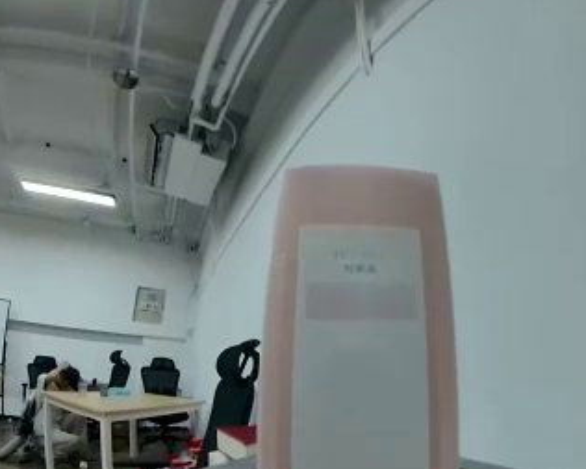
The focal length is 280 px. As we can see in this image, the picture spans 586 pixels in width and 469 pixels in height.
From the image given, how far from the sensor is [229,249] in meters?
2.608

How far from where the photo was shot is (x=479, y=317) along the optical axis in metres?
0.359

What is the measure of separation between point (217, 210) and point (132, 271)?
205.8 centimetres

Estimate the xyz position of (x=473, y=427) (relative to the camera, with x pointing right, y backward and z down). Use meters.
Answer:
(0.267, -0.295, 0.284)

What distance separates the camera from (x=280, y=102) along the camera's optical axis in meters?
2.393

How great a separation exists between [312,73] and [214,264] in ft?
7.436

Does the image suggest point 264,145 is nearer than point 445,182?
No

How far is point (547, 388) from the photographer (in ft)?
0.736

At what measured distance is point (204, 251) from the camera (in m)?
4.573

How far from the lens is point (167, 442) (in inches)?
118.60

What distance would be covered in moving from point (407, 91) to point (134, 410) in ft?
7.593

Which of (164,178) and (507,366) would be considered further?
(164,178)

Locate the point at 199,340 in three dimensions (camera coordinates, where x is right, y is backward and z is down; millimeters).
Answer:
(-1262, -3507, 1302)

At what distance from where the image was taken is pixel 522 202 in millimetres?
354

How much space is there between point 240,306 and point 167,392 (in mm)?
2767

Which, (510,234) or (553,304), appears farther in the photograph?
(510,234)

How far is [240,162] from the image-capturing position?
3270 mm

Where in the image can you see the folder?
(356, 401)
